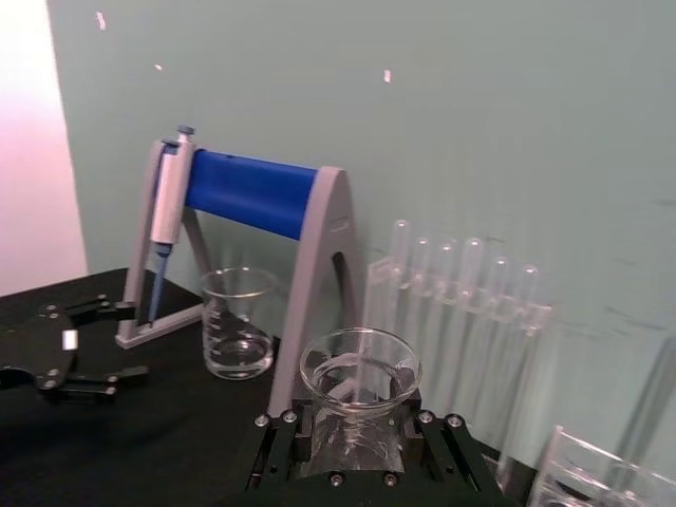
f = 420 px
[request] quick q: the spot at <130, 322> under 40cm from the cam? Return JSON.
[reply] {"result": false}
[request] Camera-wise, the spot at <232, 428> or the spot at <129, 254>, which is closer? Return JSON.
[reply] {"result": "spot at <232, 428>"}
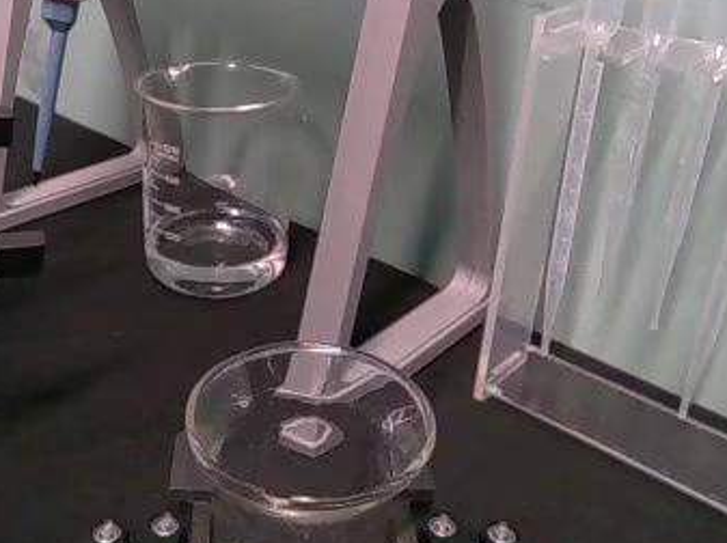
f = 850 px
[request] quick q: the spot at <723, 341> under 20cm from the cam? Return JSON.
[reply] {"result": false}
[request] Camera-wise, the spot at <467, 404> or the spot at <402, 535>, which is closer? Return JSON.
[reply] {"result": "spot at <402, 535>"}
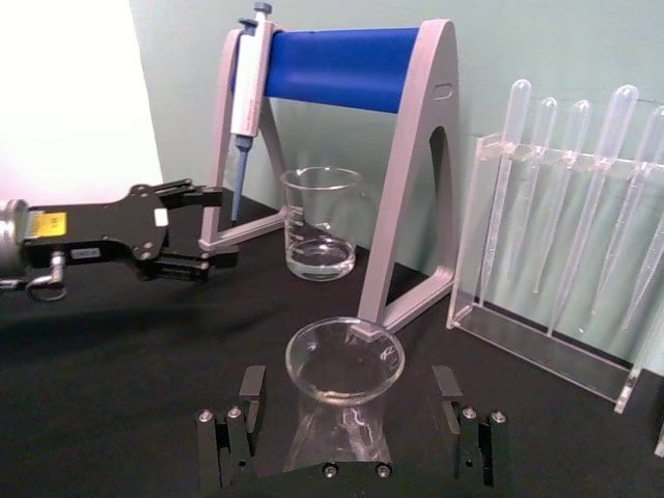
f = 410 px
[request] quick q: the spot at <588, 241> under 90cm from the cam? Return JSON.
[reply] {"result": true}
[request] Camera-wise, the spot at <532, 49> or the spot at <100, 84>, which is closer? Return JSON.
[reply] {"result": "spot at <532, 49>"}
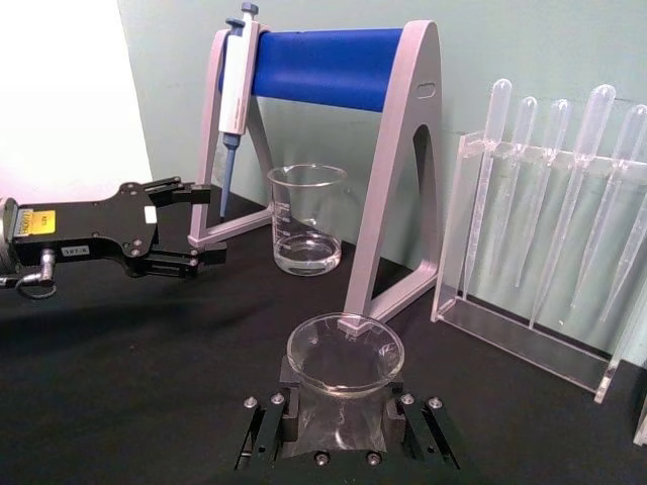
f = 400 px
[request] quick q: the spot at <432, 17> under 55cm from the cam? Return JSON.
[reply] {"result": true}
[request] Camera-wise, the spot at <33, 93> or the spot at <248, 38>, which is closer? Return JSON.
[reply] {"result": "spot at <248, 38>"}
